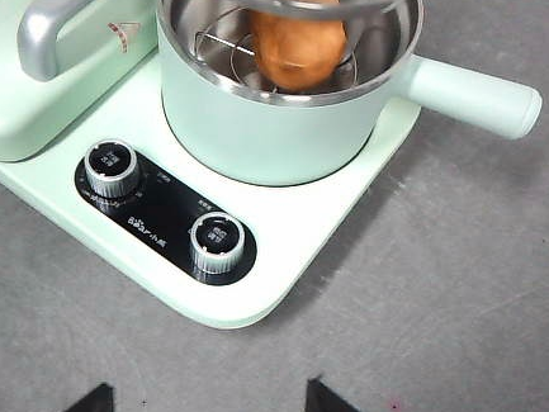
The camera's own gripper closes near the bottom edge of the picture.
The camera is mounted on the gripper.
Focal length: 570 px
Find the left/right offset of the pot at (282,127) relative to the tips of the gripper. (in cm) 4.1cm to the right
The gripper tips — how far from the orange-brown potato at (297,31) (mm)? 274mm
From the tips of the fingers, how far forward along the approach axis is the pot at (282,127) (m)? 0.222m
